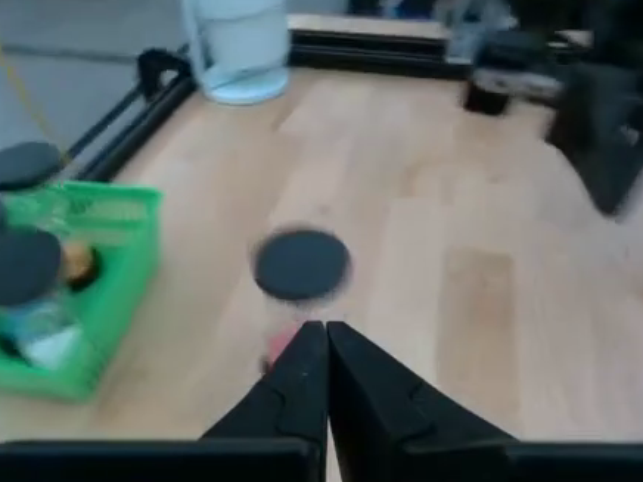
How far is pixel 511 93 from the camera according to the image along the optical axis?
309 millimetres

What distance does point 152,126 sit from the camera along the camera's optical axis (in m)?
0.481

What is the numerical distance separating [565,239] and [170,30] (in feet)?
9.786

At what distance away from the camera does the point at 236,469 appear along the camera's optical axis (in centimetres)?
3.4

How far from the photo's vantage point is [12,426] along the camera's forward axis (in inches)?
10.01

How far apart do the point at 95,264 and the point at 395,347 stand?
217 mm

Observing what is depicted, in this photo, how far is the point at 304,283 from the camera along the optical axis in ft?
0.684

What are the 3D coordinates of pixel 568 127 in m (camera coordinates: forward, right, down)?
(0.294, 0.143, -0.066)

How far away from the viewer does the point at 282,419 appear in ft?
0.203

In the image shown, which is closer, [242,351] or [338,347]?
[338,347]

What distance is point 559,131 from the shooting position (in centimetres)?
30.0

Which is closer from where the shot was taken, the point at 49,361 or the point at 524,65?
the point at 49,361

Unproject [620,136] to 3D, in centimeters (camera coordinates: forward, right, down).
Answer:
(26.3, 15.4, -5.4)

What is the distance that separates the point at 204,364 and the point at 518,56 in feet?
0.871

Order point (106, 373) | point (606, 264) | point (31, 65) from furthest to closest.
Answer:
point (31, 65), point (606, 264), point (106, 373)

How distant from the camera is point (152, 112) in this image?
1.584ft

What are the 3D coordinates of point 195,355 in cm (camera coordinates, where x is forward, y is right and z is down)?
(29.4, -8.0, 7.3)

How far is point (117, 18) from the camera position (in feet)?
9.748

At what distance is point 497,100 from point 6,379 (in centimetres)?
34.4

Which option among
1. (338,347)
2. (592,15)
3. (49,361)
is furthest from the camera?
(592,15)

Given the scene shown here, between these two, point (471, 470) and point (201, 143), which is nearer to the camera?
point (471, 470)

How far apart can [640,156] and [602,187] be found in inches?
0.96

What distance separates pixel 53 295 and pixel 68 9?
3.627m
